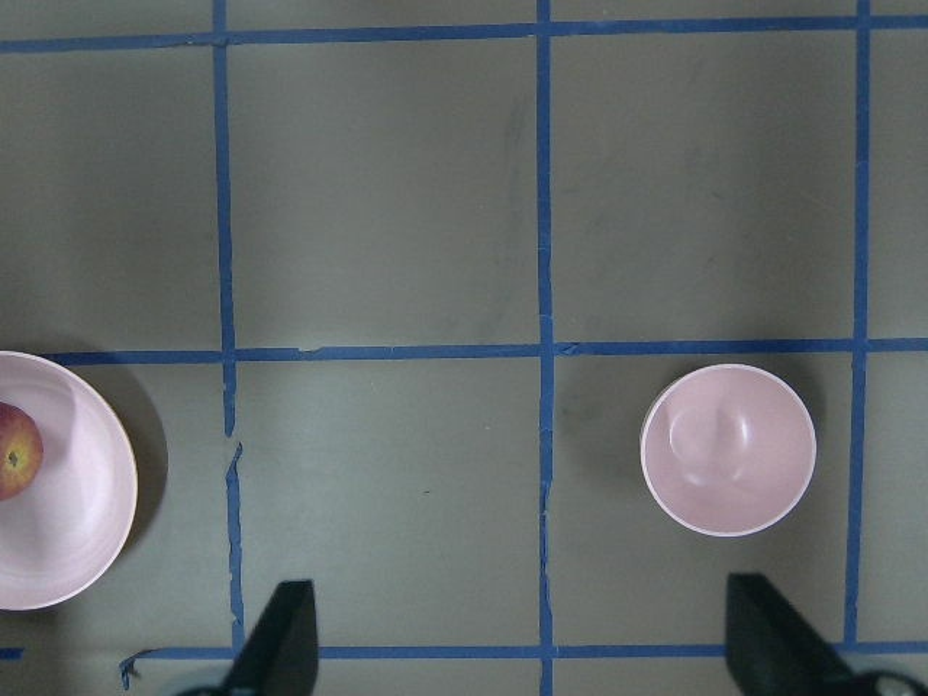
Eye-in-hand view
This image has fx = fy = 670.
the bowl at column 730, row 450 distance from fingertips (m): 0.399
